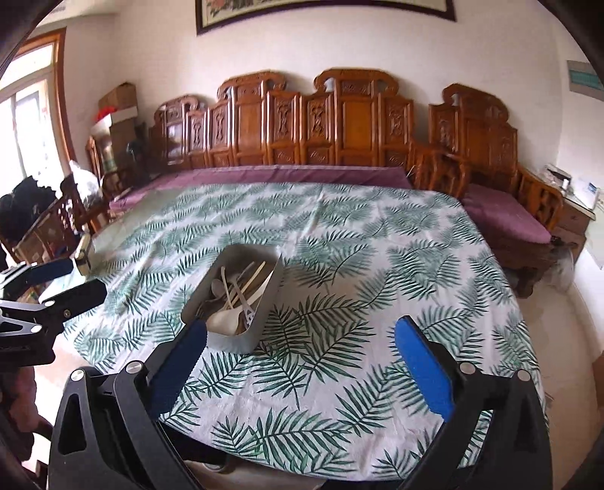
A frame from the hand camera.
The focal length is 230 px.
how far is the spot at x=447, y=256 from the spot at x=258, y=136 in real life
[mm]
The distance is about 1384 millimetres.
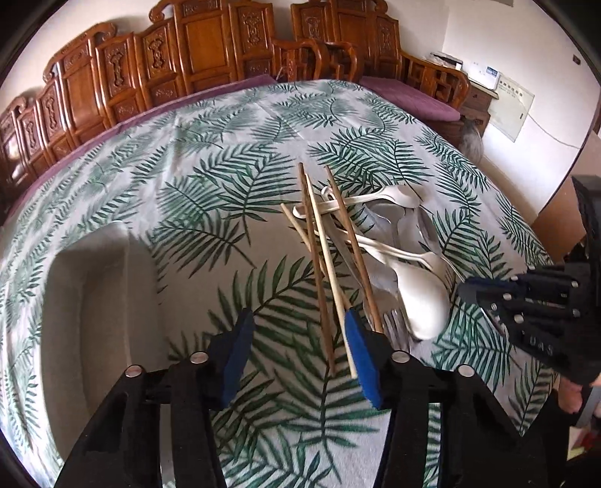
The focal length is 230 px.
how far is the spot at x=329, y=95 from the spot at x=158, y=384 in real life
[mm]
The distance is about 586 millimetres.
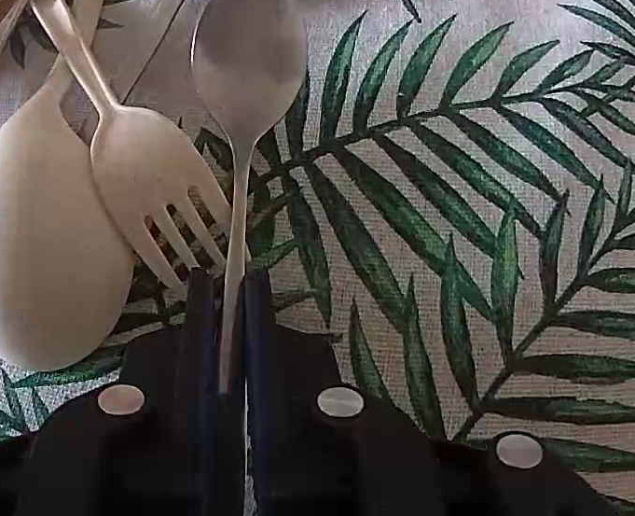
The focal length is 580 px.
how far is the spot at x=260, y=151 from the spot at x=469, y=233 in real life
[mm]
The distance is about 57 millimetres.
